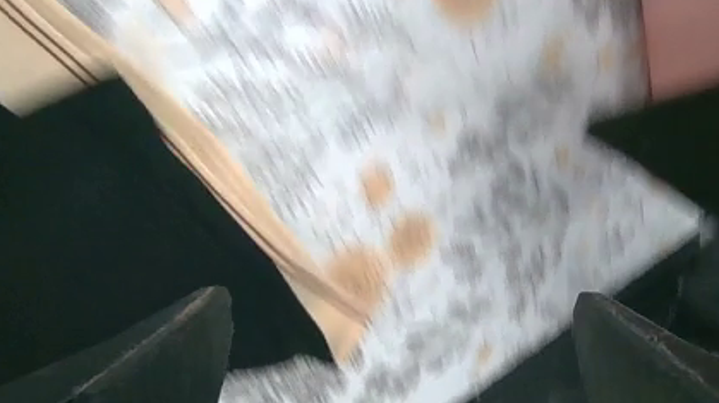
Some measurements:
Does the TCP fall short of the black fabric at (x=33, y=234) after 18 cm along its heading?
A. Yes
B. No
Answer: B
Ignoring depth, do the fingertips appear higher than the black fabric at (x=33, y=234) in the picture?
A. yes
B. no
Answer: B
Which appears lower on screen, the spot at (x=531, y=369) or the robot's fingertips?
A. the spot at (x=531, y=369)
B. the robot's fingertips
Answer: A
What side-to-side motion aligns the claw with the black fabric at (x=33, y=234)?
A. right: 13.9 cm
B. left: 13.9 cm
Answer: B
